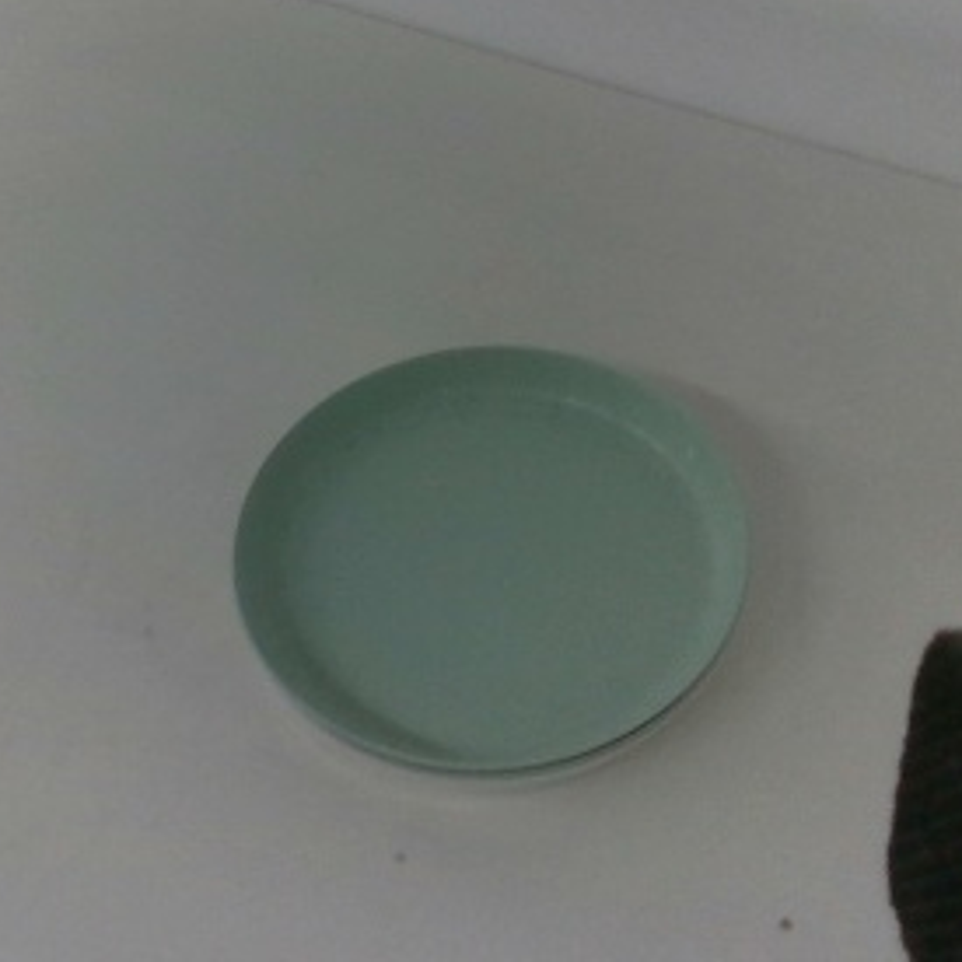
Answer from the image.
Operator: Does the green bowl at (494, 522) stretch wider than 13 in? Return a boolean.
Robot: false
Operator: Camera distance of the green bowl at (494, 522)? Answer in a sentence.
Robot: In this image, the depth of the green bowl at (494, 522) is roughly 59.7 cm.
